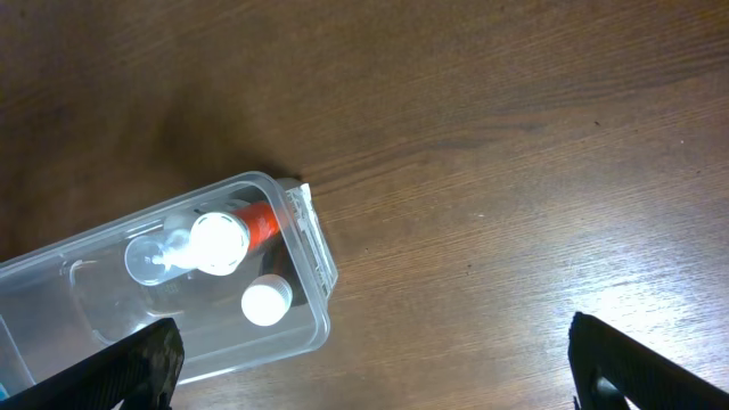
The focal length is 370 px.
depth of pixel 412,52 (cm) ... 31.5
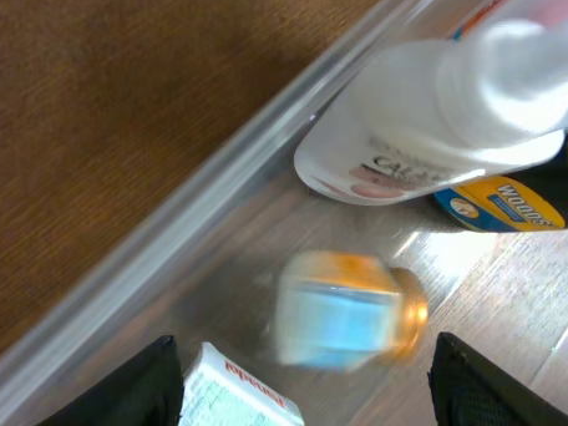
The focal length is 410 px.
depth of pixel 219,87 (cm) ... 19.4
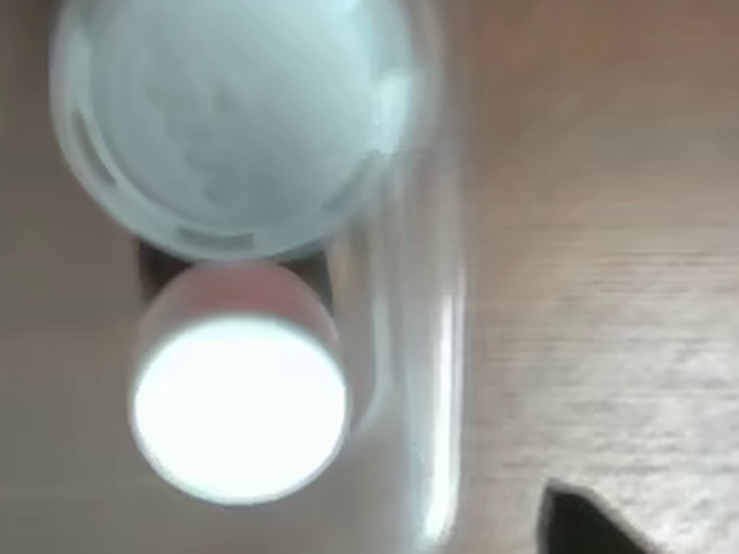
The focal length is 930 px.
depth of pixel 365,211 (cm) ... 22.7
